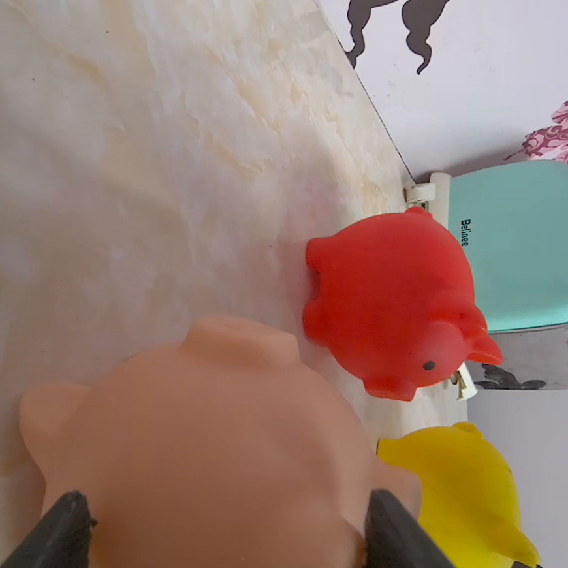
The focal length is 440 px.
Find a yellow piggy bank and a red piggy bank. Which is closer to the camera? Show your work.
Yellow piggy bank: pixel (464, 500), depth ≈ 34.1 cm
Red piggy bank: pixel (391, 302), depth ≈ 26.7 cm
Compare the depths: 26.7 < 34.1
Closer to the camera: red piggy bank
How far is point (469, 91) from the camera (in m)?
0.536
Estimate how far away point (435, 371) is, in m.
0.271
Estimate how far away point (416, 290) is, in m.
0.264
